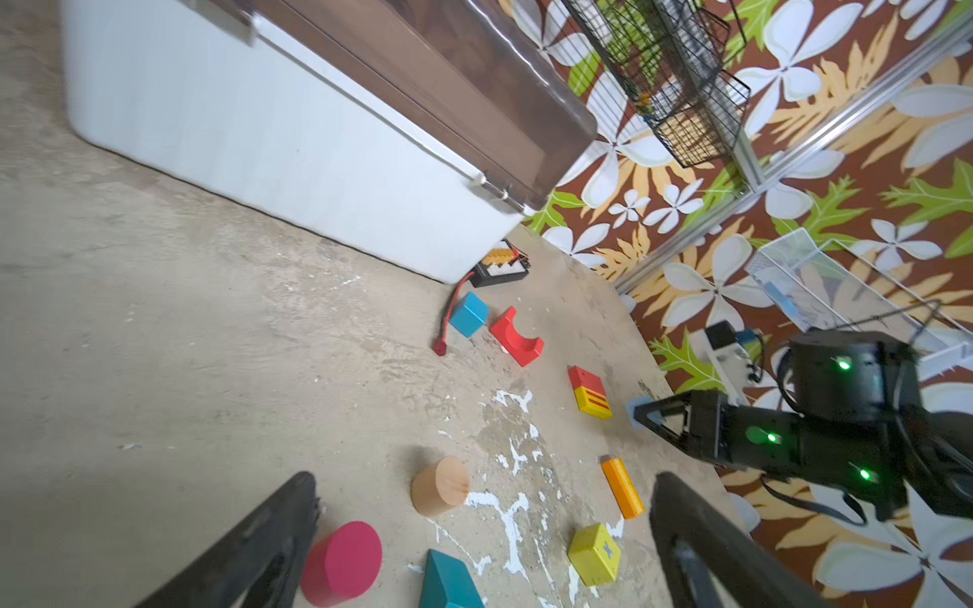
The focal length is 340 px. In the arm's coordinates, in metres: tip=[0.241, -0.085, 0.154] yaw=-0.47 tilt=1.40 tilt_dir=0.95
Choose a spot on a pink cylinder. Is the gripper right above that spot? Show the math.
Pink cylinder: pixel (342, 566)
Where the gripper would land: (284, 604)
Gap right in the picture: about 0.012 m
Gap up in the picture: about 0.011 m
Picture right, in the arm's axes = (cos(yaw), sin(yaw)) = (cos(-0.47), sin(-0.47)) = (0.892, -0.453)
Picture up, in the arm's axes = (-sin(yaw), cos(yaw)) = (0.453, 0.892)
Move = gap right * picture right + gap up * picture up = 0.012 * (0.892, -0.453) + 0.011 * (0.453, 0.892) = (0.016, 0.004) m
New position = tip + move = (0.241, -0.085) + (0.016, 0.004) = (0.257, -0.081) m
Distance to move = sqrt(0.016^2 + 0.004^2) = 0.016 m
Lined up (within 0.02 m)? 0.016 < 0.02, so yes
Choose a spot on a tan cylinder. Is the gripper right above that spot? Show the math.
Tan cylinder: pixel (441, 484)
Where the gripper would land: (284, 604)
Gap right in the picture: about 0.064 m
Gap up in the picture: about 0.060 m
Picture right, in the arm's axes = (cos(yaw), sin(yaw)) = (cos(-0.47), sin(-0.47)) = (0.892, -0.453)
Picture up, in the arm's axes = (-sin(yaw), cos(yaw)) = (0.453, 0.892)
Move = gap right * picture right + gap up * picture up = 0.064 * (0.892, -0.453) + 0.060 * (0.453, 0.892) = (0.084, 0.025) m
New position = tip + move = (0.241, -0.085) + (0.084, 0.025) = (0.325, -0.060) m
Distance to move = sqrt(0.084^2 + 0.025^2) = 0.088 m
Lined up (within 0.02 m)? 0.088 >= 0.02, so no
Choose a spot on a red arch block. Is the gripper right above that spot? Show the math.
Red arch block: pixel (525, 349)
Where the gripper would land: (284, 604)
Gap right in the picture: about 0.173 m
Gap up in the picture: about 0.240 m
Picture right, in the arm's axes = (cos(yaw), sin(yaw)) = (cos(-0.47), sin(-0.47)) = (0.892, -0.453)
Picture up, in the arm's axes = (-sin(yaw), cos(yaw)) = (0.453, 0.892)
Move = gap right * picture right + gap up * picture up = 0.173 * (0.892, -0.453) + 0.240 * (0.453, 0.892) = (0.263, 0.136) m
New position = tip + move = (0.241, -0.085) + (0.263, 0.136) = (0.504, 0.051) m
Distance to move = sqrt(0.263^2 + 0.136^2) = 0.296 m
Lined up (within 0.02 m)? 0.296 >= 0.02, so no
